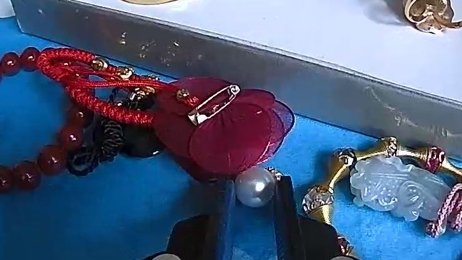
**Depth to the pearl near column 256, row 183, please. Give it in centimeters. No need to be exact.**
12 centimeters

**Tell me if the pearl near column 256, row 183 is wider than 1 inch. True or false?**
False

